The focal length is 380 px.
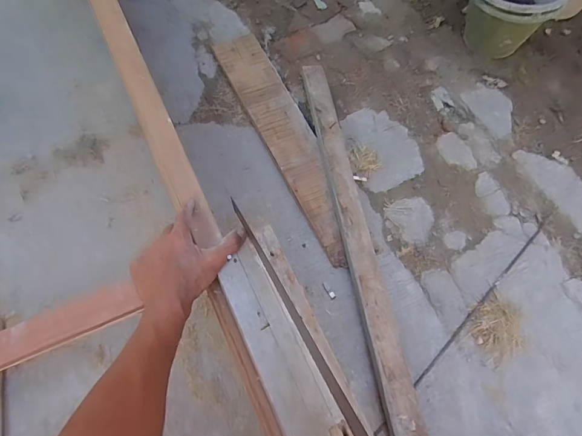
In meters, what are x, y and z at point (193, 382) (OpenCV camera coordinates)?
(-0.178, 0.303, 0.693)

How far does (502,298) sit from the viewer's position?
30.57 inches

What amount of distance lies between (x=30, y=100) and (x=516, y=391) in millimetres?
1225

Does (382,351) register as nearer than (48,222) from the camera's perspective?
Yes

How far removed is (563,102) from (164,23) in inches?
43.34

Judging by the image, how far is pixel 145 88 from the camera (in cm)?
67.1

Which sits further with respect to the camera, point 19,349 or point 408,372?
point 408,372

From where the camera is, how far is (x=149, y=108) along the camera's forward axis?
65.2 centimetres

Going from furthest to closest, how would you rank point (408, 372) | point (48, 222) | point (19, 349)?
point (48, 222)
point (408, 372)
point (19, 349)

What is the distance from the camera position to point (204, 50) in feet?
3.367

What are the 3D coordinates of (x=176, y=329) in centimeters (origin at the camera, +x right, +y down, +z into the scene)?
(-12.4, 12.2, 41.1)

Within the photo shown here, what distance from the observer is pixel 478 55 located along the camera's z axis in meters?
1.041

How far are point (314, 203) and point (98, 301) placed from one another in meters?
0.477

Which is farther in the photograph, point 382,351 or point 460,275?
point 460,275

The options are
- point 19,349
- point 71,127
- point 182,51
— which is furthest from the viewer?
point 182,51

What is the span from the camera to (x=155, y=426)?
0.307 metres

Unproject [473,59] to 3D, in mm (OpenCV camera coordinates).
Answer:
(512, -446, 1059)

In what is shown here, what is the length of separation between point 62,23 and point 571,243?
134.6cm

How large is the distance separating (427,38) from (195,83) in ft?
2.191

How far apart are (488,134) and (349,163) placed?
384 millimetres

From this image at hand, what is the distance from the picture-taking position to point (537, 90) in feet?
3.399

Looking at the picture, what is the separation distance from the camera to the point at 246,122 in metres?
0.942

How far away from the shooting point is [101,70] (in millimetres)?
946
